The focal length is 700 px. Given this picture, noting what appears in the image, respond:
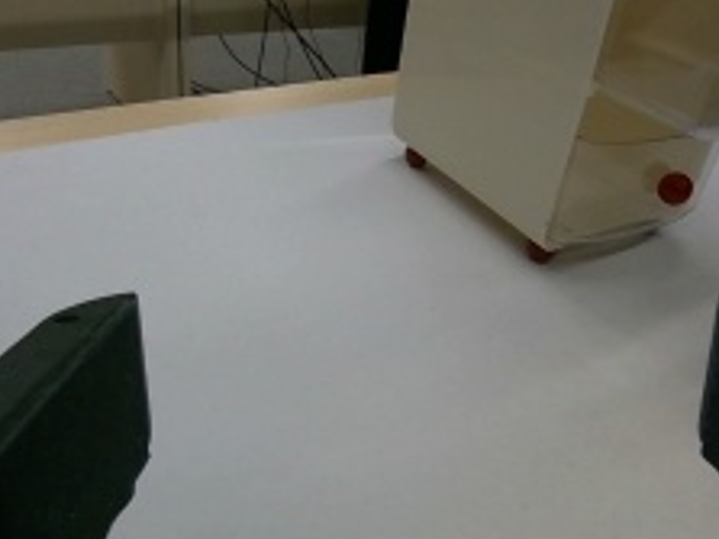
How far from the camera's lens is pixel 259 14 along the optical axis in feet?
5.862

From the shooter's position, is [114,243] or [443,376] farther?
[114,243]

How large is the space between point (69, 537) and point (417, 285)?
0.979 ft

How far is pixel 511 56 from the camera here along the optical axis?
362mm

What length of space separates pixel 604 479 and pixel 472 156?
0.204 metres

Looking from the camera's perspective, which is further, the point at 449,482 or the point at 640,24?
the point at 640,24

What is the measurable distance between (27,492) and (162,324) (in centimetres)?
26.0

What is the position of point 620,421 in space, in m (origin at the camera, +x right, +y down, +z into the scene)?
(0.112, 0.065, 0.296)

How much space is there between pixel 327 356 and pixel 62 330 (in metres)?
0.232

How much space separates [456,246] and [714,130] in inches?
5.84

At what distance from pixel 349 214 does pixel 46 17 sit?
143.1 centimetres

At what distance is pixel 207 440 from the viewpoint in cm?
26.6

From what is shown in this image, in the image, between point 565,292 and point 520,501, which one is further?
point 565,292

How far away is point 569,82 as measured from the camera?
0.333 metres

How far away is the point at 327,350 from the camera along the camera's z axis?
0.316m

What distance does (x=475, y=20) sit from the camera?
0.379 m

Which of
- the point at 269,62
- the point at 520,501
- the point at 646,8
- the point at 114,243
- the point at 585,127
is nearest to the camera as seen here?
the point at 520,501

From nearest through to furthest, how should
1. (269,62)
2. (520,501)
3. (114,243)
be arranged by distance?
(520,501) < (114,243) < (269,62)

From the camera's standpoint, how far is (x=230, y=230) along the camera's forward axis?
0.391 m

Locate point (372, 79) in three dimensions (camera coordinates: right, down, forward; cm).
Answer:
(1.3, -18.4, 68.2)

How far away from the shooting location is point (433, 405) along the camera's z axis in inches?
11.57

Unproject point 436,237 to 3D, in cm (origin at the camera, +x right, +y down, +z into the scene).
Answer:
(4.5, -1.9, 40.7)

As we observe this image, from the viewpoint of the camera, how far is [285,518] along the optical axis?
0.241 m
